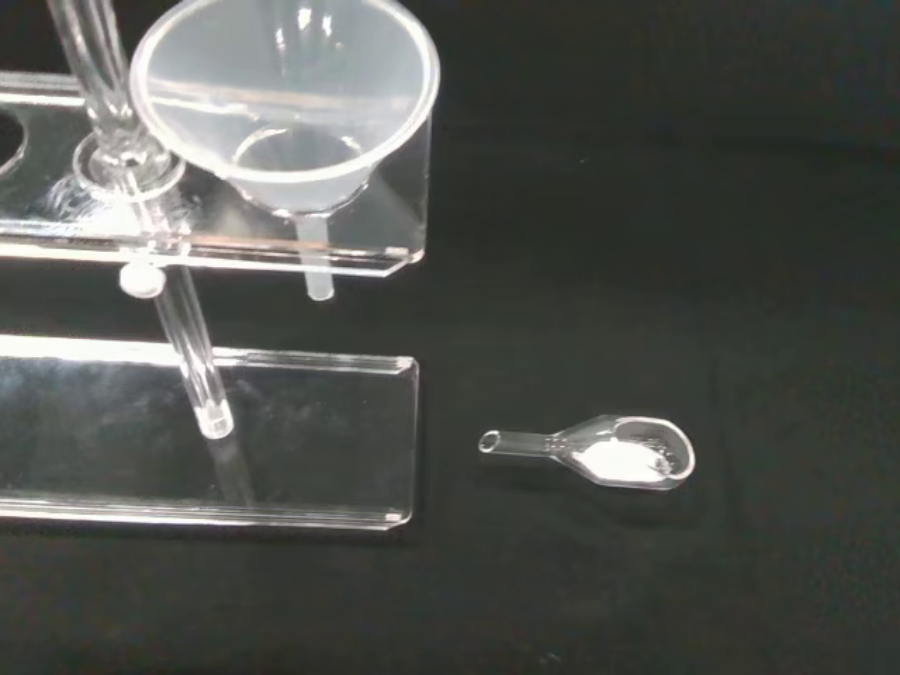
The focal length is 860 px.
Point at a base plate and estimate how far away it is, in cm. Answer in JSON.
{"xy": [101, 442], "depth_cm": 42.0}
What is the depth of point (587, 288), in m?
0.502
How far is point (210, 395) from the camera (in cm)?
39.5
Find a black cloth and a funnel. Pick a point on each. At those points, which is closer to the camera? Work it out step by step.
Black cloth: pixel (664, 239), depth ≈ 52.9 cm
Funnel: pixel (286, 97), depth ≈ 28.7 cm
Comparison: 28.7 < 52.9
Closer to the camera: funnel
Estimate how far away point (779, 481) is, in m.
0.438
